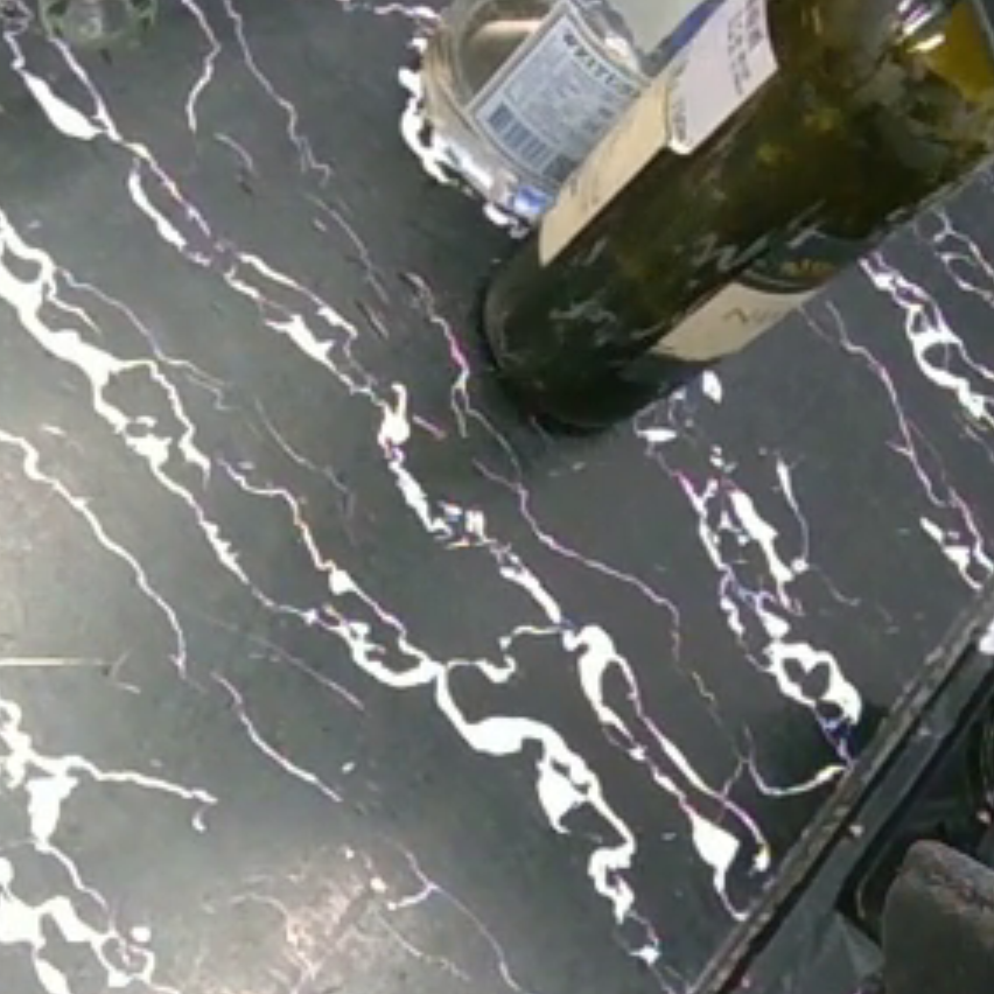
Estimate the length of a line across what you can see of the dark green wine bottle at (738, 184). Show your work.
Real span ~ 6.9 cm
Opposite edges: (658, 79), (817, 288)
Span in pixels = sqrt((817 - 658)**2 + (288 - 79)**2) = 263 px
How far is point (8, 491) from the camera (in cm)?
43.0
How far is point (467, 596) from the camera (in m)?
0.489
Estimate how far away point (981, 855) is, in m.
0.549
